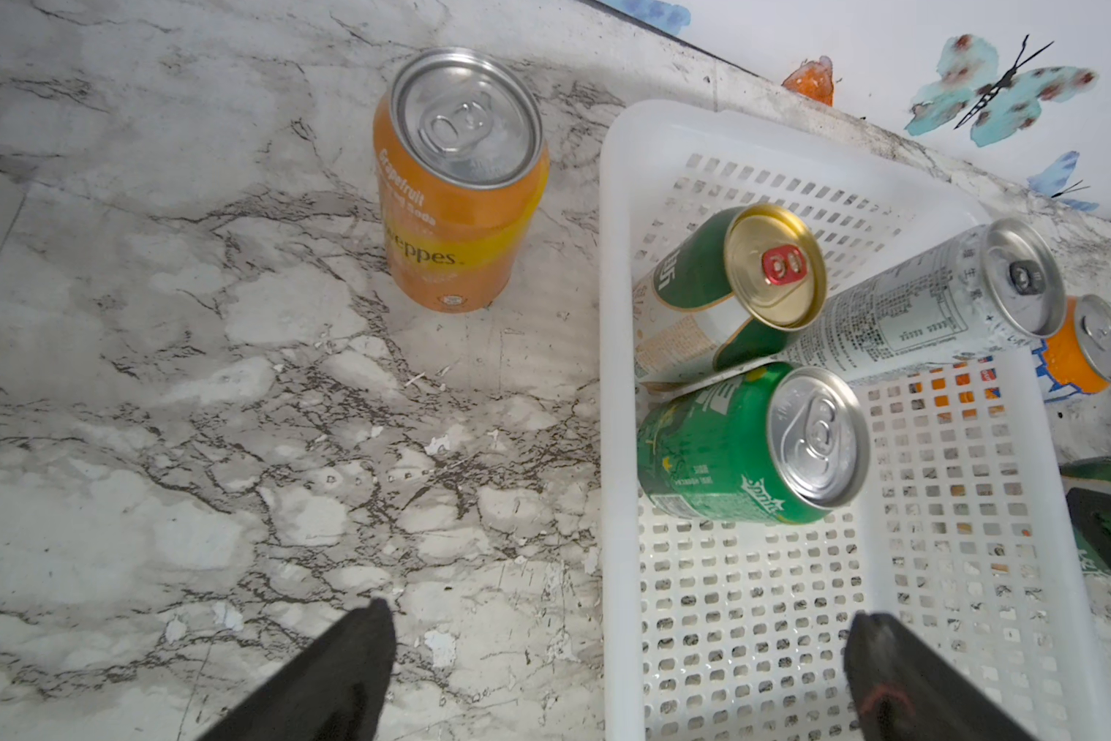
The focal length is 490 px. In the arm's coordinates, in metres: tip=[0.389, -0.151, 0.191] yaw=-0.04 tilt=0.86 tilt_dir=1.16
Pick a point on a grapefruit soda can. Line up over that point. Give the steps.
Grapefruit soda can: pixel (459, 180)
Going straight down, the gripper lands at: (482, 567)
Offset right in the image ≈ -0.035 m
Offset up in the image ≈ 0.126 m
Image right, in the arm's axes = (cos(yaw), sin(yaw)) = (cos(-0.04), sin(-0.04)) = (0.999, -0.040)
Image up, in the arm's axes = (-sin(yaw), cos(yaw)) = (0.040, 0.999)
Move = offset right * image right + offset up * image up = -0.035 * (0.999, -0.040) + 0.126 * (0.040, 0.999) = (-0.030, 0.127) m
New position = tip + move = (0.389, -0.151) + (-0.030, 0.127) = (0.359, -0.024) m
Distance to move = sqrt((-0.030)^2 + 0.127^2) = 0.130 m
Lined up before moving (within 0.02 m)? 0.130 >= 0.02, so no
